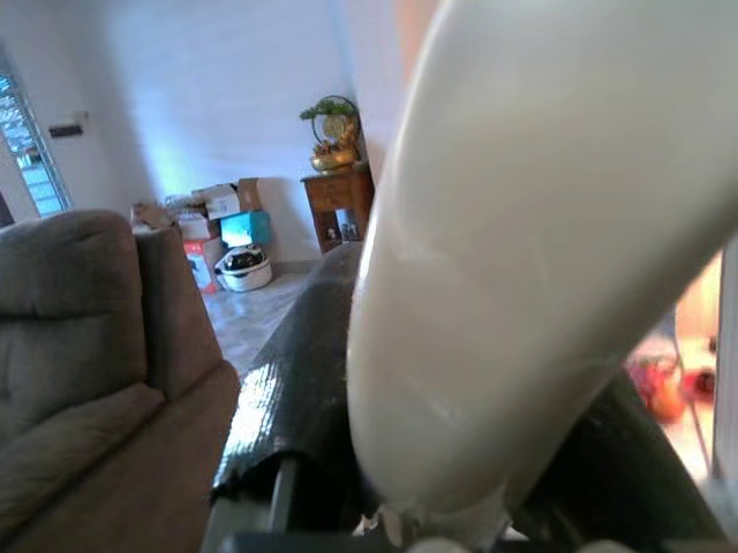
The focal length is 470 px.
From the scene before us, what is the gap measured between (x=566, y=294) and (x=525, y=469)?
31mm

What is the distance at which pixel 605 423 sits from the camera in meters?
0.072

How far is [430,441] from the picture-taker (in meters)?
0.069

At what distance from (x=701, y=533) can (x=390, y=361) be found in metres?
0.047

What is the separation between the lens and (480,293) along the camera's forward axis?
61mm

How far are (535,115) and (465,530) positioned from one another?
0.063 m

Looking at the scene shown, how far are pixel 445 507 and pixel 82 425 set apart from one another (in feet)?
3.409

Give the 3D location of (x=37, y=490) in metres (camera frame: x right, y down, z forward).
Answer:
(-0.581, 0.385, 0.816)

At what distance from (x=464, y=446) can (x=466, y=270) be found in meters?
0.026

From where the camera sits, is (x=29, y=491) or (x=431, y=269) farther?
(x=29, y=491)

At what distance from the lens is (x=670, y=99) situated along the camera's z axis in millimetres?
49

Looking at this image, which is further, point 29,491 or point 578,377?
point 29,491

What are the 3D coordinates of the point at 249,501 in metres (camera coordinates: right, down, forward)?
(-0.019, 0.036, 0.073)

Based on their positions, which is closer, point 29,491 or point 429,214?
point 429,214

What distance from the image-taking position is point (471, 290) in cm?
6.2

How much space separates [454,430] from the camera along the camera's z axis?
0.066 metres

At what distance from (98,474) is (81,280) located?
0.378m

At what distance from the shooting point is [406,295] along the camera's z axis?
6.7 centimetres

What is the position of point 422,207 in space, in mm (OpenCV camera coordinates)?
(7, -8, 63)

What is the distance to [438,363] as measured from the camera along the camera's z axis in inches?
2.58

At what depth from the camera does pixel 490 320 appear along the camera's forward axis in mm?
61
